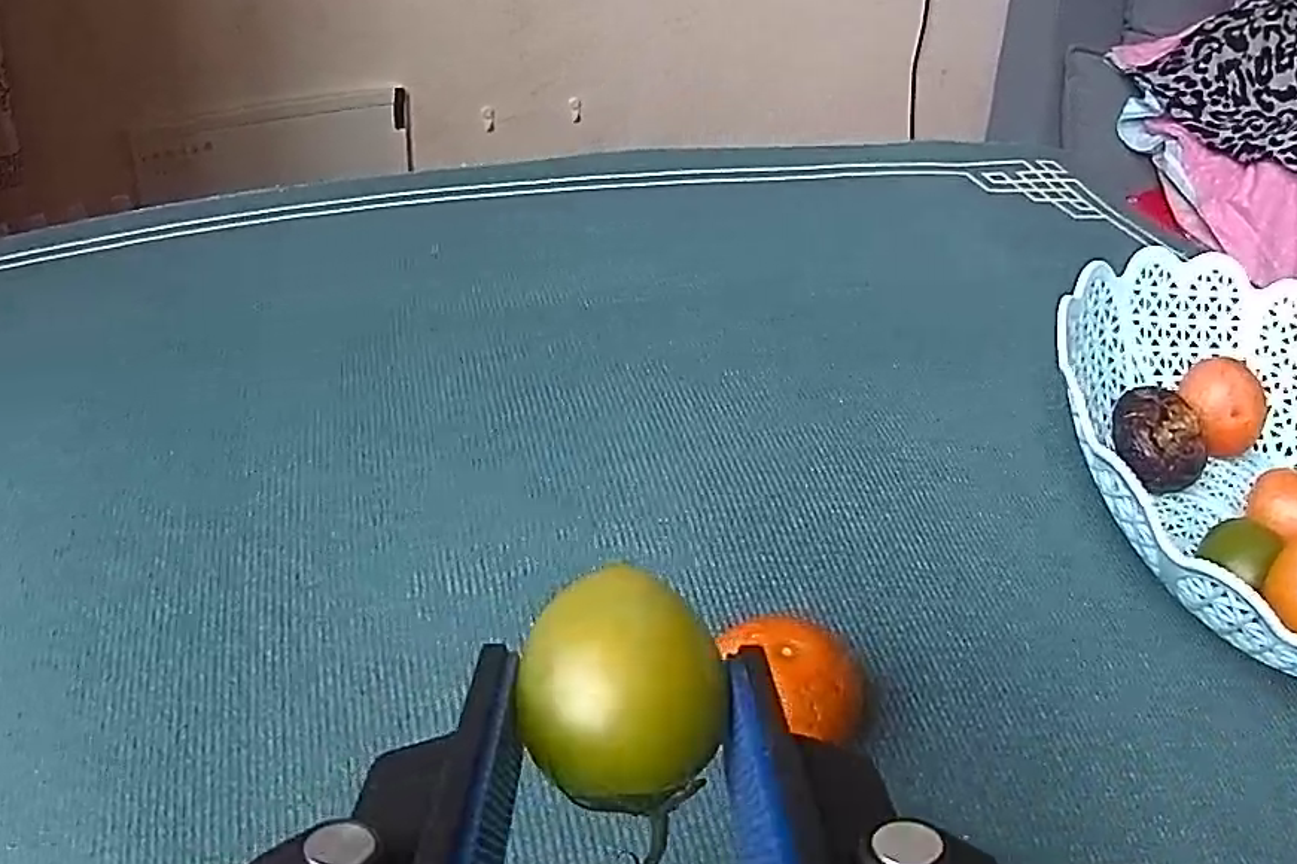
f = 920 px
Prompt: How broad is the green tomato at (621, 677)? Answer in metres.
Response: The span of the green tomato at (621, 677) from edge to edge is 0.028 metres.

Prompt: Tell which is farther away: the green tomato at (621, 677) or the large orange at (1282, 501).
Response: Seen from the camera, of the green tomato at (621, 677) and the large orange at (1282, 501) the further one is the large orange.

